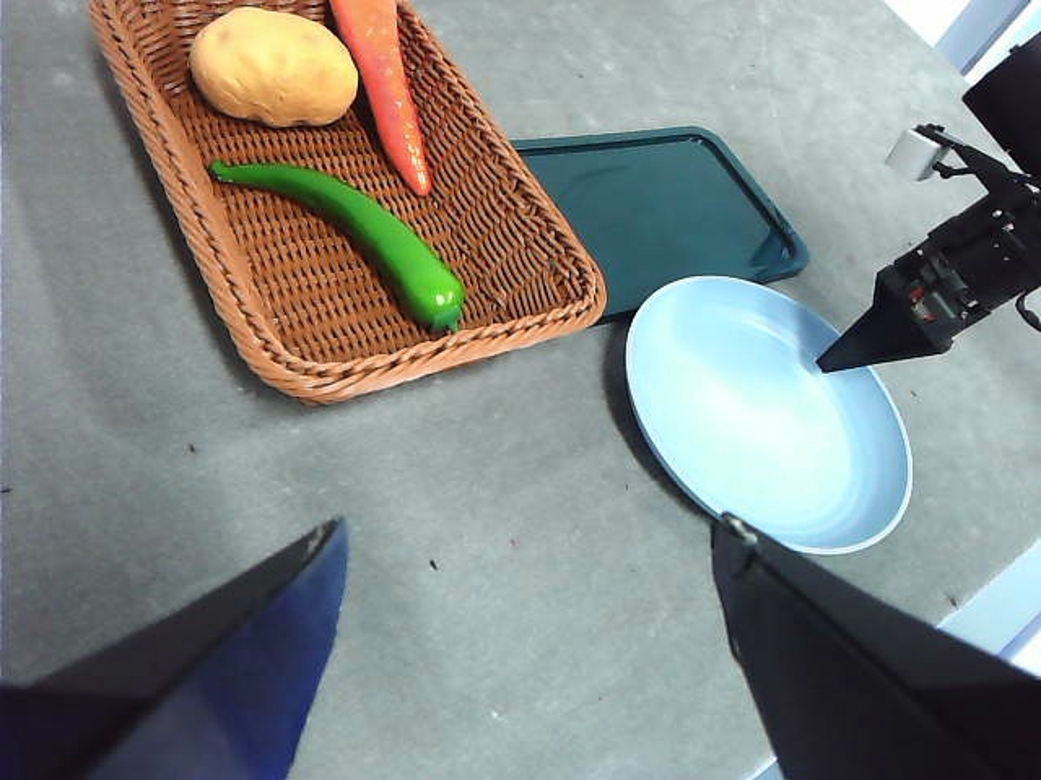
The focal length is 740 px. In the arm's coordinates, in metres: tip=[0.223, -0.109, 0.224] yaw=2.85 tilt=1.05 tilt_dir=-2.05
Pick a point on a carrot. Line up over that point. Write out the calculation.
Carrot: at (386, 83)
Spot straight below the gripper: (373, 775)
Offset right in the picture ≈ -0.046 m
Offset up in the picture ≈ 0.359 m
Picture right, in the arm's axes = (cos(yaw), sin(yaw)) = (cos(2.85), sin(2.85)) = (-0.958, 0.287)
Picture up, in the arm's axes = (-sin(yaw), cos(yaw)) = (-0.287, -0.958)
Move = offset right · picture right + offset up · picture up = -0.046 · (-0.958, 0.287) + 0.359 · (-0.287, -0.958) = (-0.059, -0.357) m
New position = tip + move = (0.223, -0.109) + (-0.059, -0.357) = (0.164, -0.466) m
Length of the move = √((-0.059)² + (-0.357)²) = 0.362 m
Lined up before the move (within 0.02 m)? 0.362 ≥ 0.02, so no
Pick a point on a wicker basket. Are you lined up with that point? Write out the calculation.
Wicker basket: at (537, 262)
Spot straight below the gripper: (373, 775)
Offset right in the picture ≈ 0.053 m
Offset up in the picture ≈ 0.254 m
Picture right, in the arm's axes = (cos(yaw), sin(yaw)) = (cos(2.85), sin(2.85)) = (-0.958, 0.287)
Picture up, in the arm's axes = (-sin(yaw), cos(yaw)) = (-0.287, -0.958)
Move = offset right · picture right + offset up · picture up = 0.053 · (-0.958, 0.287) + 0.254 · (-0.287, -0.958) = (-0.124, -0.228) m
New position = tip + move = (0.223, -0.109) + (-0.124, -0.228) = (0.099, -0.337) m
Length of the move = √((-0.124)² + (-0.228)²) = 0.260 m
Lined up (within 0.02 m)? 0.260 ≥ 0.02, so no
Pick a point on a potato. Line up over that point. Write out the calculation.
Potato: at (274, 67)
Spot straight below the gripper: (373, 775)
Offset right in the picture ≈ -0.106 m
Offset up in the picture ≈ 0.334 m
Picture right, in the arm's axes = (cos(yaw), sin(yaw)) = (cos(2.85), sin(2.85)) = (-0.958, 0.287)
Picture up, in the arm's axes = (-sin(yaw), cos(yaw)) = (-0.287, -0.958)
Move = offset right · picture right + offset up · picture up = -0.106 · (-0.958, 0.287) + 0.334 · (-0.287, -0.958) = (0.006, -0.350) m
New position = tip + move = (0.223, -0.109) + (0.006, -0.350) = (0.229, -0.459) m
Length of the move = √(0.006² + (-0.350)²) = 0.350 m
Lined up before the move (within 0.02 m)? 0.350 ≥ 0.02, so no
